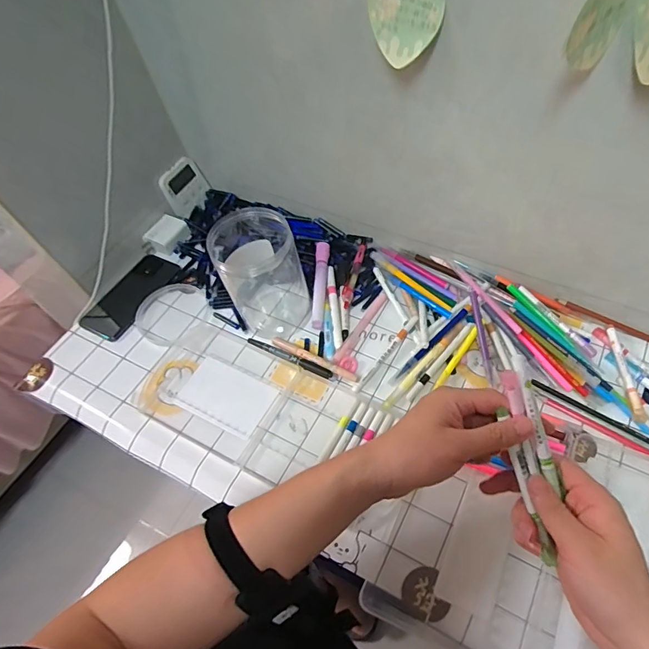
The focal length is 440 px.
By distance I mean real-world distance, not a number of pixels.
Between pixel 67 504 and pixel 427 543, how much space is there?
131.5 cm

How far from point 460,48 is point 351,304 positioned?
336 mm

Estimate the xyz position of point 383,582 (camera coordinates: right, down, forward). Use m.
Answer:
(0.062, 0.264, 0.438)

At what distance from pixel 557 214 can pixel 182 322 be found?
0.516 meters

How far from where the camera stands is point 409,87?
1.514 feet

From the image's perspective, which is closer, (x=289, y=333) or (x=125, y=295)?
(x=289, y=333)

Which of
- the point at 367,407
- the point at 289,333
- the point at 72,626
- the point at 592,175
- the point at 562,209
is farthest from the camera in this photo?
the point at 289,333

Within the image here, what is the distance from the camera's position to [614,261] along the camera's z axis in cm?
47.7

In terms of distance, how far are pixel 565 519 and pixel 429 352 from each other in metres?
0.273

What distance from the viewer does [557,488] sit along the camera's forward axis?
0.335m

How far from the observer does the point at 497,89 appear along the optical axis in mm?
414

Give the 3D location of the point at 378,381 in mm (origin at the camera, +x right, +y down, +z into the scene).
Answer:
(72, 75, 566)

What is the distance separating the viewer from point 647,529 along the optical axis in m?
0.414

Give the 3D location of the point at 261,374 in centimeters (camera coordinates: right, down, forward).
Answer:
(-7.9, 6.8, 59.7)

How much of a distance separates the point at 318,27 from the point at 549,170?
0.953 feet

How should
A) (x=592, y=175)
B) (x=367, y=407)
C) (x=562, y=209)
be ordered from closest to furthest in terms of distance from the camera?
(x=592, y=175), (x=562, y=209), (x=367, y=407)

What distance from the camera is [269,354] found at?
0.609m

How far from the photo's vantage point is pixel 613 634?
27.3 cm

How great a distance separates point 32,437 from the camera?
1.211m

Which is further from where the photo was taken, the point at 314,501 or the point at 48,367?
the point at 48,367

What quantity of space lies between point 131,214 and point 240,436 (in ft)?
1.373

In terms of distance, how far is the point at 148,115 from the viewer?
70.5 centimetres
